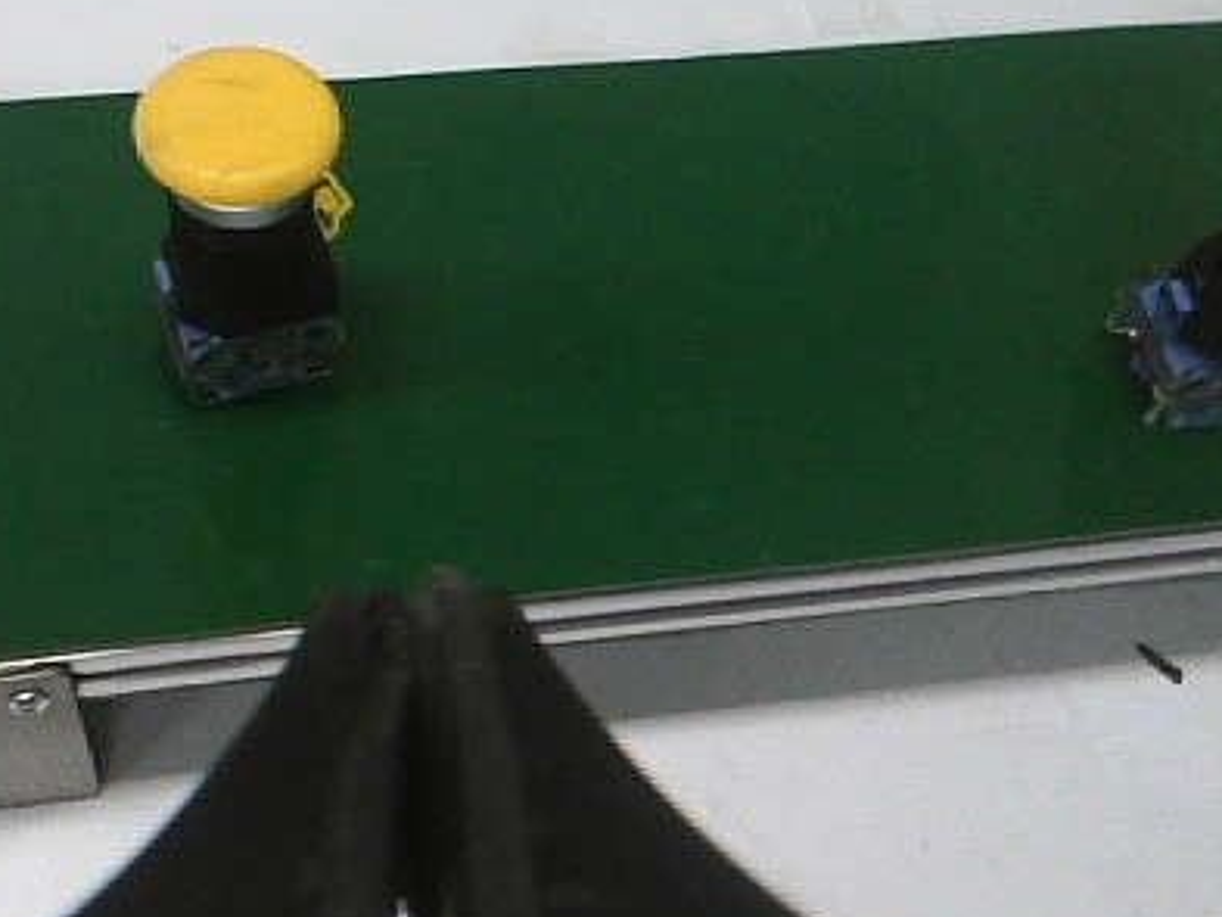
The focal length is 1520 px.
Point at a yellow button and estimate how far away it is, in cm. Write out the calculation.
Position in the image: (237, 129)
Opposite edges: (135, 125), (340, 125)
Apparent span = 340 − 135 = 205 px
True span ≈ 3.7 cm
Distance = focal length × true span ÷ apparent span = 1520 × 3.7 ÷ 205 = 27.4 cm
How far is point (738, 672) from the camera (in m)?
0.38
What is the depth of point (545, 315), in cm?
34.9
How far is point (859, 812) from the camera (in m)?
0.36
